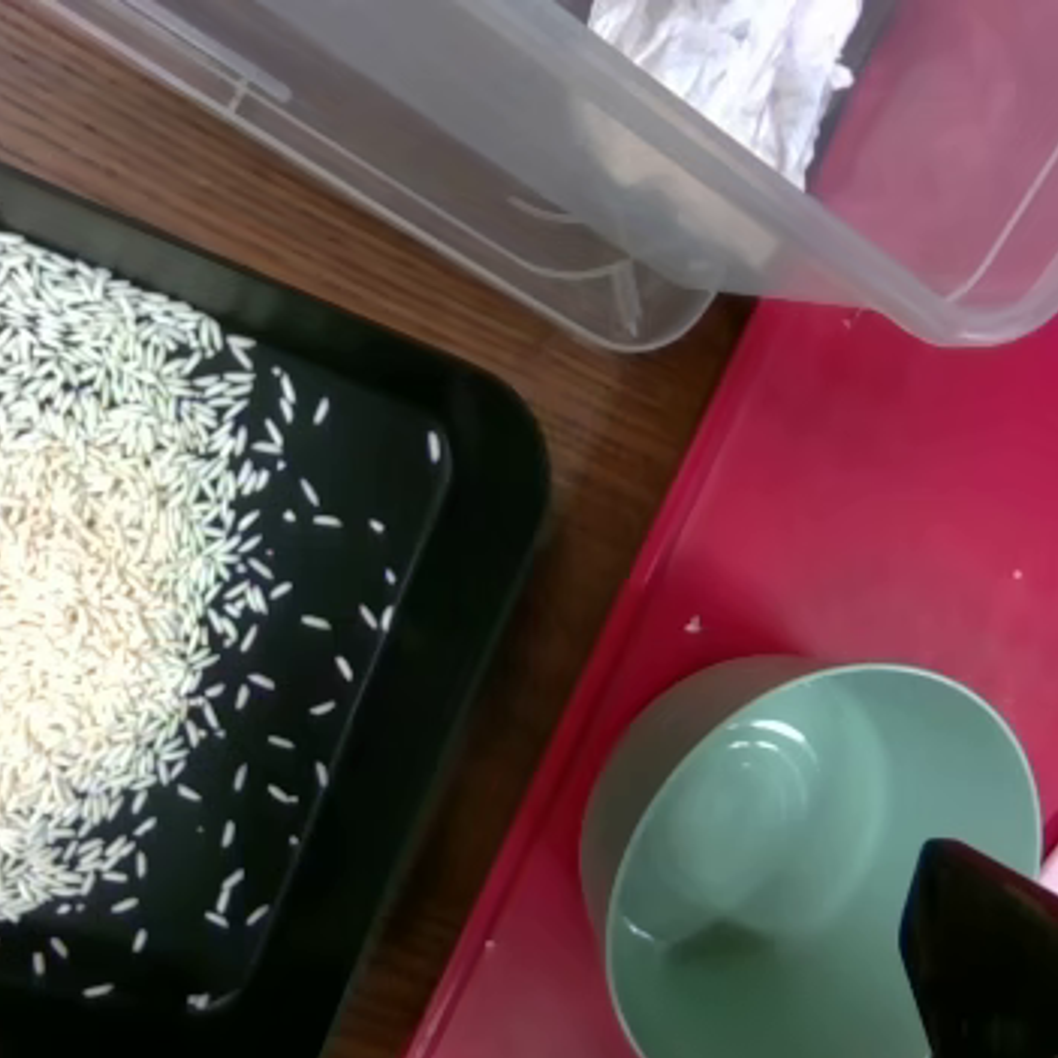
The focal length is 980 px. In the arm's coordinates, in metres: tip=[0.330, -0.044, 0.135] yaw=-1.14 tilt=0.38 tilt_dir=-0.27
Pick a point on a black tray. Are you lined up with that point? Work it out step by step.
Black tray: at (468, 513)
Spot straight below the gripper: (283, 587)
Gap right in the image ≈ 0.043 m
Gap up in the image ≈ 0.018 m
Image right, in the arm's axes = (cos(yaw), sin(yaw)) = (cos(-1.14), sin(-1.14)) = (0.418, -0.909)
Image up, in the arm's axes = (-sin(yaw), cos(yaw)) = (0.909, 0.418)
Move = gap right · image right + gap up · image up = 0.043 · (0.418, -0.909) + 0.018 · (0.909, 0.418) = (0.034, -0.032) m
New position = tip + move = (0.330, -0.044) + (0.034, -0.032) = (0.364, -0.076) m
Length of the move = √(0.034² + (-0.032)²) = 0.047 m
Lined up (within 0.02 m)? 0.047 ≥ 0.02, so no
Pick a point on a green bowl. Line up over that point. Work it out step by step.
Green bowl: at (794, 767)
Spot straight below the gripper: (283, 587)
Gap right in the image ≈ 0.142 m
Gap up in the image ≈ -0.059 m
Image right, in the arm's axes = (cos(yaw), sin(yaw)) = (cos(-1.14), sin(-1.14)) = (0.418, -0.909)
Image up, in the arm's axes = (-sin(yaw), cos(yaw)) = (0.909, 0.418)
Move = gap right · image right + gap up · image up = 0.142 · (0.418, -0.909) + (-0.059) · (0.909, 0.418) = (0.006, -0.154) m
New position = tip + move = (0.330, -0.044) + (0.006, -0.154) = (0.336, -0.198) m
Length of the move = √(0.006² + (-0.154)²) = 0.154 m
Already lined up (within 0.02 m)? 0.154 ≥ 0.02, so no
